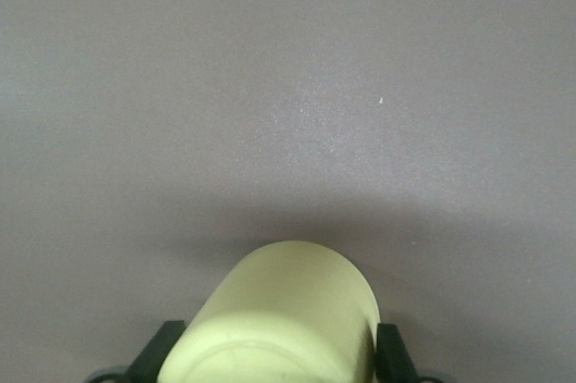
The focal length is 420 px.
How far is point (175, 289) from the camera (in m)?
0.194
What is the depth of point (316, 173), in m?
0.188
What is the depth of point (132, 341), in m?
0.196
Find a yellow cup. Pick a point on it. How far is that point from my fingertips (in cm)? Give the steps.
Where the fingertips would meet: at (284, 342), depth ≈ 16.4 cm
Yellow cup: at (269, 369), depth ≈ 11.2 cm
Forward = object depth - fingertip depth = 11.2 - 16.4 = -5.2 cm
Right of the fingertips ≈ -0.1 cm
Down from the fingertips ≈ -1.2 cm
Straight-line distance = sqrt(forward^2 + right^2 + down^2) = sqrt((-5.2)^2 + (-0.1)^2 + (-1.2)^2) = 5.3 cm
